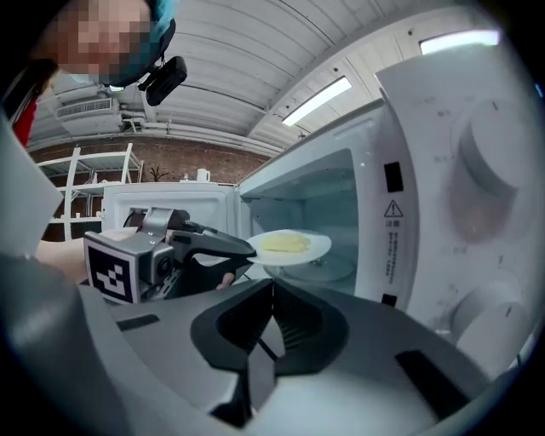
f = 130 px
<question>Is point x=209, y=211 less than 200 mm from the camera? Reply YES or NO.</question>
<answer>NO</answer>
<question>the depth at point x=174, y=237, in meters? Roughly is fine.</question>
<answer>0.11</answer>
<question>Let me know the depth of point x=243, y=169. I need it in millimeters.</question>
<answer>2519</answer>
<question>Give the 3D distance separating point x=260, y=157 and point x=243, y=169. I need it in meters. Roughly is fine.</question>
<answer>0.53</answer>
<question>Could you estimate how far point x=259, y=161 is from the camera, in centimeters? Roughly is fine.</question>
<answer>273</answer>
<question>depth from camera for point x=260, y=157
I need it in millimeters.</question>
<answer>2742</answer>
